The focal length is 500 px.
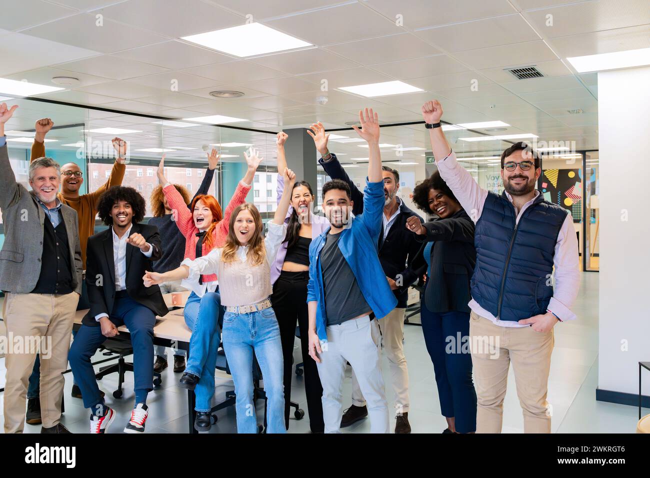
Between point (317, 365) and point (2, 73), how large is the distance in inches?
158

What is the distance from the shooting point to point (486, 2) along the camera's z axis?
9.57 ft

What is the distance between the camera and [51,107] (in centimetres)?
578

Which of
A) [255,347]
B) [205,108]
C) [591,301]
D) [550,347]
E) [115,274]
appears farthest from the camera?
[591,301]

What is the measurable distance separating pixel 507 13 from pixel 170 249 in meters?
3.22

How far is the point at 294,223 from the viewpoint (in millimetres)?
3076

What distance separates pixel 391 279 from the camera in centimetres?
308

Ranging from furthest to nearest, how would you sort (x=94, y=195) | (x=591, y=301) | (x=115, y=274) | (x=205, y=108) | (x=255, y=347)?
(x=591, y=301), (x=205, y=108), (x=94, y=195), (x=115, y=274), (x=255, y=347)

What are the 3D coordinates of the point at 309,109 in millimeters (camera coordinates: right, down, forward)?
(-202, -1662, 6441)

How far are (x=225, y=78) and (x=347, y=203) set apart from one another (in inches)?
108

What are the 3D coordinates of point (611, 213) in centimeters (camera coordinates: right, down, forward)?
(227, -20, 399)

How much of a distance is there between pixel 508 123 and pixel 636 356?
444 centimetres

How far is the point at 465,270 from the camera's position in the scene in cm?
278

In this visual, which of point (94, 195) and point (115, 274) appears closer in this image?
point (115, 274)

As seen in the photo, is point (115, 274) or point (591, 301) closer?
point (115, 274)

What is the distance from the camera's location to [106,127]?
695 centimetres

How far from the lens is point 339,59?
414 cm

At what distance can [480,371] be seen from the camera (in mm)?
2363

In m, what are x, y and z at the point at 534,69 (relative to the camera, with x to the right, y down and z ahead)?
(1.85, -1.50, 4.45)

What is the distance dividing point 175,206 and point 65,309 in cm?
106

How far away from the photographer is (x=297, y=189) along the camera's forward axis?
314cm

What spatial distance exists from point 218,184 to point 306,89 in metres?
3.61

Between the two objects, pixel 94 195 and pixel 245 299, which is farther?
pixel 94 195
